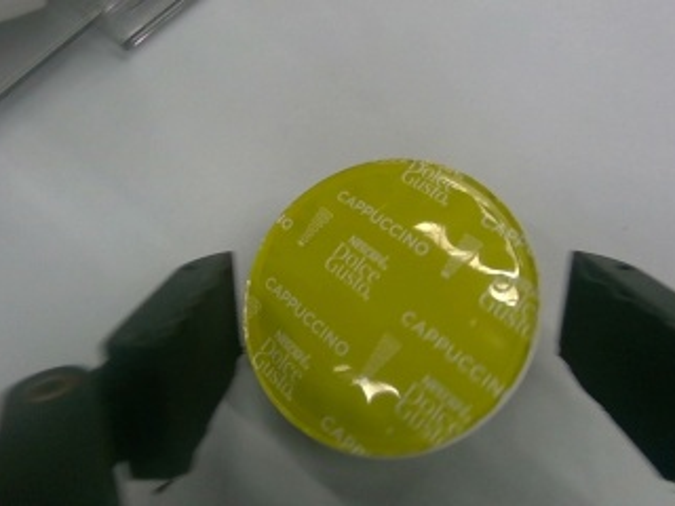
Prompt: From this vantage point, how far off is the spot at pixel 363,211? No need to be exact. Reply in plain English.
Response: The range from the camera to the spot at pixel 363,211 is 9 cm.

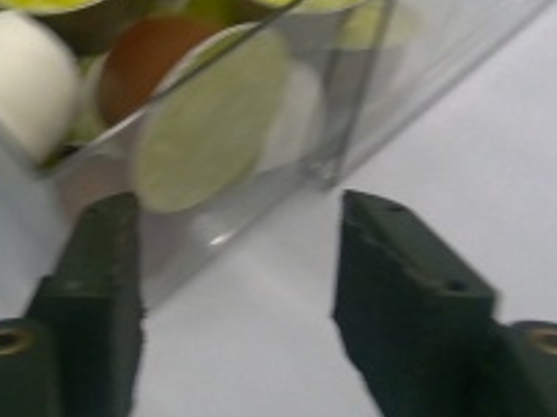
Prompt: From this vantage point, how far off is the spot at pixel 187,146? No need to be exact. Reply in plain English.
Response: The range from the camera to the spot at pixel 187,146 is 14 cm.

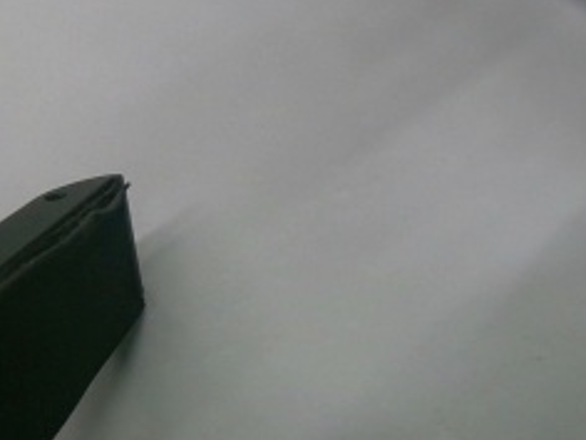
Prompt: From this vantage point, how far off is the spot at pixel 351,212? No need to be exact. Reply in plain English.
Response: The range from the camera to the spot at pixel 351,212 is 10 cm.

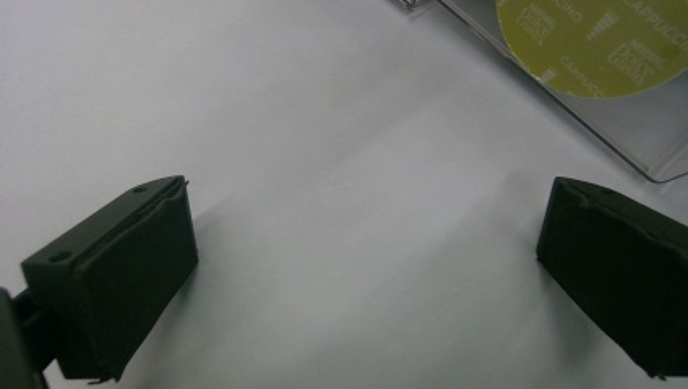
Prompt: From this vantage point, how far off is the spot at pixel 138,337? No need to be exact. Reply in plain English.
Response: The range from the camera to the spot at pixel 138,337 is 7 cm.

